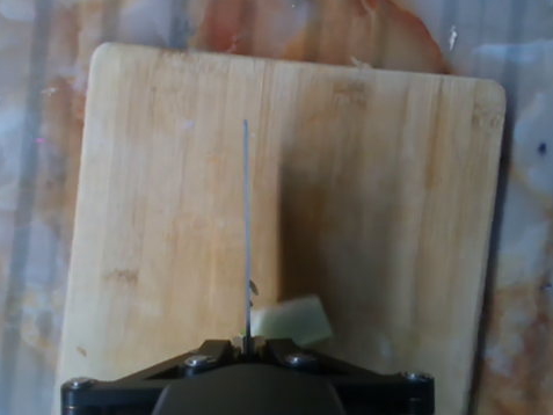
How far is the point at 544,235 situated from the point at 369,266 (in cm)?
11.2

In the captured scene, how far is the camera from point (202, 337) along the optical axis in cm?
30.0

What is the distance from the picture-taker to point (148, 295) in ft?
0.98

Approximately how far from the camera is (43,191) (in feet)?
1.02

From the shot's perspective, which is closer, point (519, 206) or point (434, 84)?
point (434, 84)

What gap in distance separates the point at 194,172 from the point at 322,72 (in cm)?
9.3

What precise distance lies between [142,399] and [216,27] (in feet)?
0.82

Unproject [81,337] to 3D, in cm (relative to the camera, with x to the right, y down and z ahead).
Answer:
(-11.1, 7.4, 29.7)

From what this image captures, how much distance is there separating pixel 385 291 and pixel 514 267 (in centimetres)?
8.5

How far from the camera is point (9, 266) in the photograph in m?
0.31

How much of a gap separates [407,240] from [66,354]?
0.675 ft

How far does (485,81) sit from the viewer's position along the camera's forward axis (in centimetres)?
30.5

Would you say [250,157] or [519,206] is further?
[519,206]

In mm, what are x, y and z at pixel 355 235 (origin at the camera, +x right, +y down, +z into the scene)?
(45, 16, 303)

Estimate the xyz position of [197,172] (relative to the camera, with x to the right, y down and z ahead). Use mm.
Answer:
(-45, -20, 298)

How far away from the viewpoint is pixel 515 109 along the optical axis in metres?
0.32

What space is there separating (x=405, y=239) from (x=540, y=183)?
3.69 inches

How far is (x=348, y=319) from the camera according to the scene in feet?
1.00

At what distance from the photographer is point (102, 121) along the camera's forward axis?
294 millimetres

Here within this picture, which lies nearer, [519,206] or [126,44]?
[126,44]

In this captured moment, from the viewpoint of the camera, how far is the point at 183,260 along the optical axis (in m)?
0.30
